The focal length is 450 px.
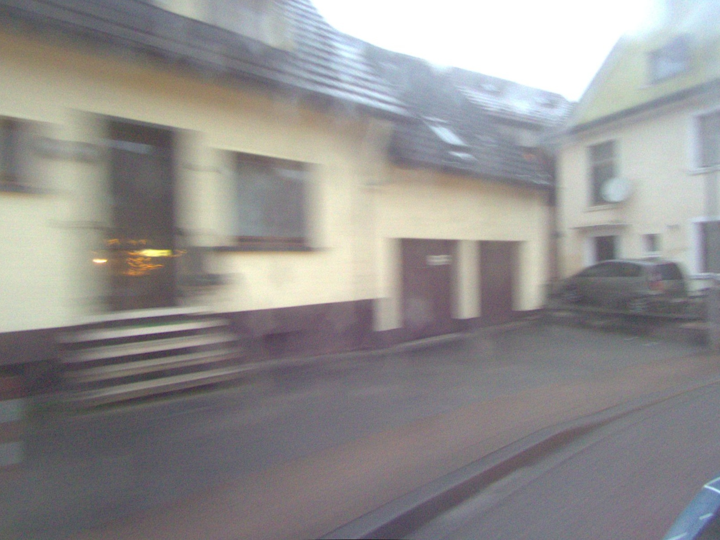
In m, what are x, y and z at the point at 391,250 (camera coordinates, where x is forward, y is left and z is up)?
(8.25, -0.58, 0.34)

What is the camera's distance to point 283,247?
6.69 m

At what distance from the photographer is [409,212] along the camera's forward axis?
338 inches

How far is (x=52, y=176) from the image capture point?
4.91 m

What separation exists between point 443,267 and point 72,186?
6792 mm

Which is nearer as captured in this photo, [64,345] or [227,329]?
[64,345]

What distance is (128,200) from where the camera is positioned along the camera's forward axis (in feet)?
18.5

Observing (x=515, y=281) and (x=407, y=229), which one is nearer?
(x=407, y=229)

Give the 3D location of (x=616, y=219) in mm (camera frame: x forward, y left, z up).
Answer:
(16339, -9389, 1773)

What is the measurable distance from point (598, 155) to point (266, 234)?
15.3 m

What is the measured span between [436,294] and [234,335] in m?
4.58

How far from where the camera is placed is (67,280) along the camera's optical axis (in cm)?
500

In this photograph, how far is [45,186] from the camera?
4832 mm

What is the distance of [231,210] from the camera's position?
6.61 metres

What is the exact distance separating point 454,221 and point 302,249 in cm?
387

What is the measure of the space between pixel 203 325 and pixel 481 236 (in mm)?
6619

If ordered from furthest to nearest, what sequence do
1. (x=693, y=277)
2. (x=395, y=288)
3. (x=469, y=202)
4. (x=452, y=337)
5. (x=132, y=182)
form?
(x=693, y=277) > (x=469, y=202) > (x=452, y=337) > (x=395, y=288) > (x=132, y=182)

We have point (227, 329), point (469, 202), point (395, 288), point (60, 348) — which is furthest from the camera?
point (469, 202)

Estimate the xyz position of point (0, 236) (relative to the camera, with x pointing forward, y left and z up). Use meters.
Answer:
(4.61, 3.71, 0.34)

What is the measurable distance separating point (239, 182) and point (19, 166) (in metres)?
2.63

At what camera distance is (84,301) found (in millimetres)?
5042

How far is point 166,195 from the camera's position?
595 cm
